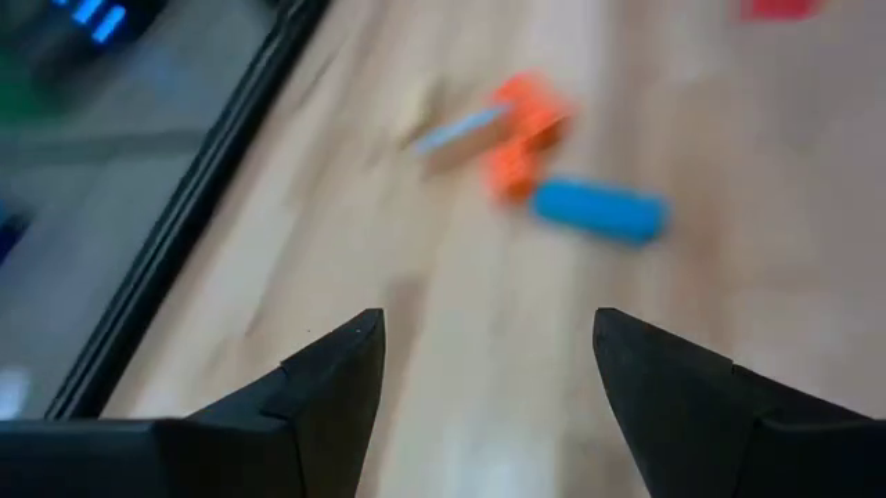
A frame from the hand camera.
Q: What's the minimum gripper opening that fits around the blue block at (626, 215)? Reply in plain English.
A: It measures about 1.2 inches.
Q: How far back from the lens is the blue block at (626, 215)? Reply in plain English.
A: Around 10.4 inches.
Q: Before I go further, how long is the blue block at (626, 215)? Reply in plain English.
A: Estimated 3.1 inches.
